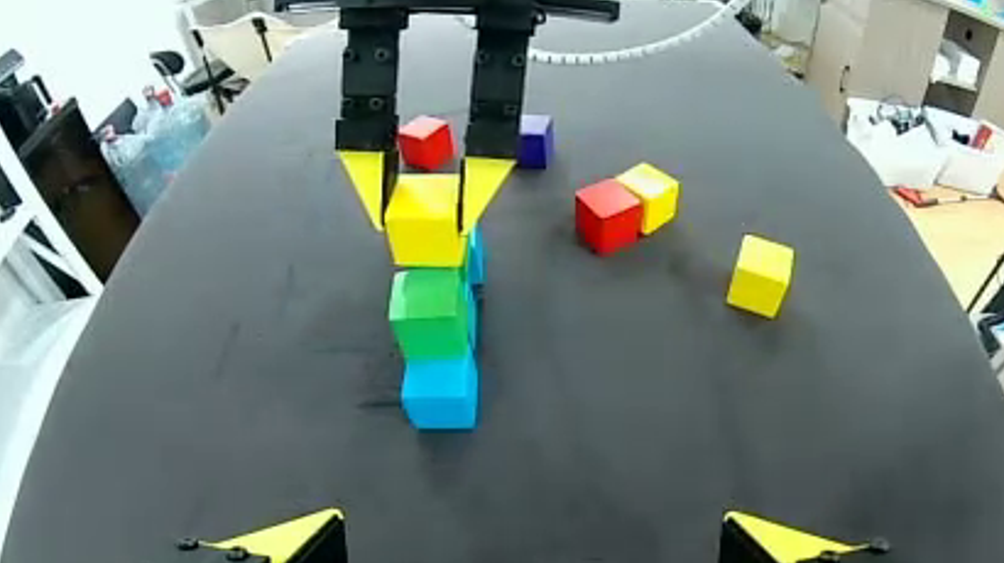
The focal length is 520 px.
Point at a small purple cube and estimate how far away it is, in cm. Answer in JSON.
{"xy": [537, 138], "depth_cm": 35.7}
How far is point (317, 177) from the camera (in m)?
0.399
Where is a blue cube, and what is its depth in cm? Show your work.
Pixel: (439, 387)
Endpoints: (402, 392), (476, 392)
Size in the image = 476 - 402 = 74 px
Real size ≈ 3.4 cm
Depth = focal length * real size / size in the image = 520 * 3.4 / 74 = 23.9 cm
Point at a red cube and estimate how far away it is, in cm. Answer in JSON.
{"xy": [608, 216], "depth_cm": 29.6}
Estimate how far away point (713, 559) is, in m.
0.199
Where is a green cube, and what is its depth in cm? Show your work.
Pixel: (427, 307)
Endpoints: (429, 268), (429, 358)
Size in the image = 358 - 268 = 90 px
Real size ≈ 4.1 cm
Depth = focal length * real size / size in the image = 520 * 4.1 / 90 = 23.7 cm
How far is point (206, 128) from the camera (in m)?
1.655
